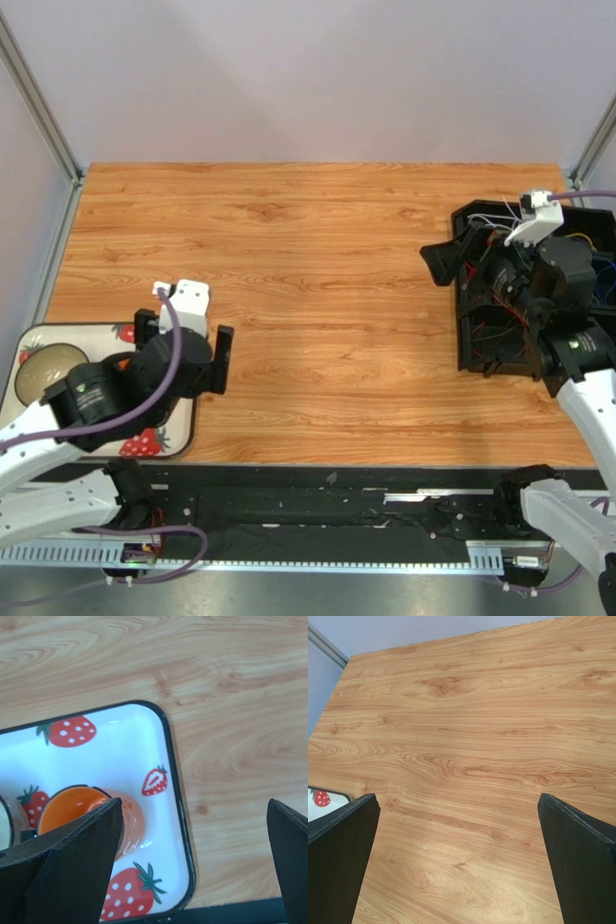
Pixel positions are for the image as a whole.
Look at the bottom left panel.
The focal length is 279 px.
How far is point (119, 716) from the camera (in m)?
0.363
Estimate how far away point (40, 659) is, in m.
0.395
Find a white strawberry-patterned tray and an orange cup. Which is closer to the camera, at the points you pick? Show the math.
White strawberry-patterned tray: pixel (111, 738), depth ~ 36.5 cm
Orange cup: pixel (72, 806), depth ~ 30.3 cm
Depths: 30.3 < 36.5
Closer to the camera: orange cup
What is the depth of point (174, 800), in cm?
34.5
